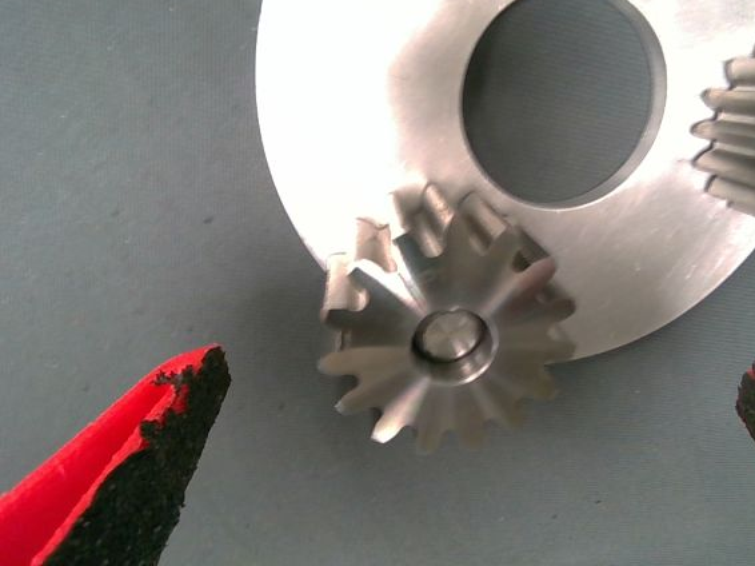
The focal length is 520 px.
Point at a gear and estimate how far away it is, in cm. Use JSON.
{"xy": [448, 311], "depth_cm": 10.0}
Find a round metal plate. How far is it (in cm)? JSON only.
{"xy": [375, 19], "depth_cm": 10.7}
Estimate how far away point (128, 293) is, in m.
0.125
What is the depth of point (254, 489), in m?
0.149
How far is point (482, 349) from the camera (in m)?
0.105
